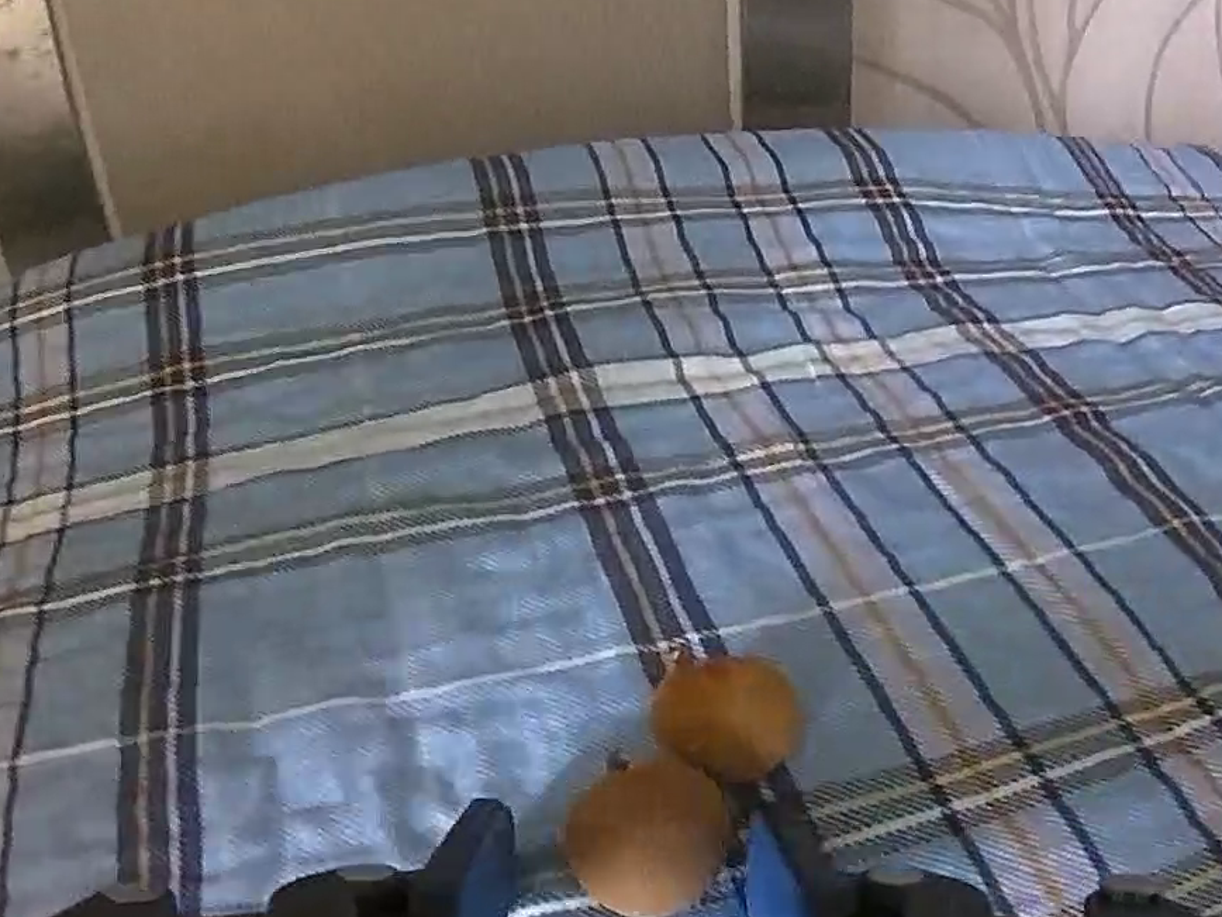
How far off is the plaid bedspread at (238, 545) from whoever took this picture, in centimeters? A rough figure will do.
about 24cm
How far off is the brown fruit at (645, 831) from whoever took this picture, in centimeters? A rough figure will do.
about 15cm
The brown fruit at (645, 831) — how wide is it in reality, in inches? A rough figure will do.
about 1in
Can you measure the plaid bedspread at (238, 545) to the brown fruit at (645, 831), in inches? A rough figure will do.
about 5in
